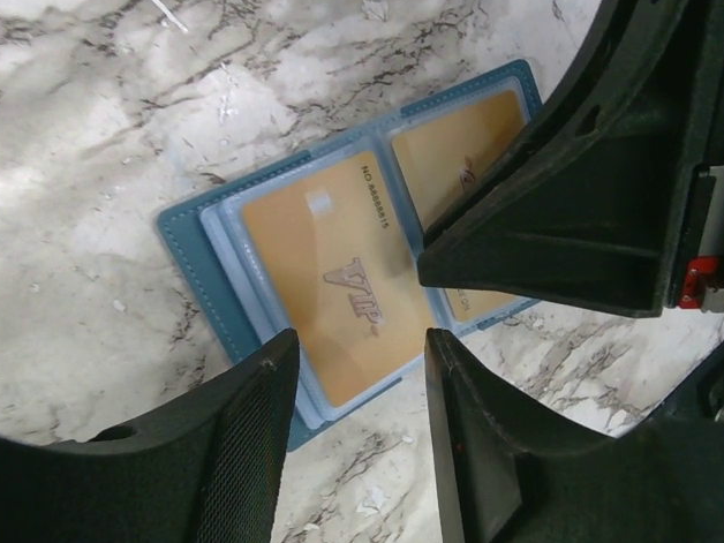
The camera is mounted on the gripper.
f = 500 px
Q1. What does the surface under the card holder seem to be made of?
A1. It looks like marble, or something with a marble pattern.

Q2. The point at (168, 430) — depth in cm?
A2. approximately 7.5 cm

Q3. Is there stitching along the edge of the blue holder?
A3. Yes, there is.

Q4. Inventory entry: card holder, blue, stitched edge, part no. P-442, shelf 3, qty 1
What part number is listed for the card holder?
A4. P-442

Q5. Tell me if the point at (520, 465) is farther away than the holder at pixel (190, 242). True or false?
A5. false

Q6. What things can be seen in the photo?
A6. An open blue card holder with gold-coloured cards in clear sleeves, a marble-patterned surface, and black gripper parts.

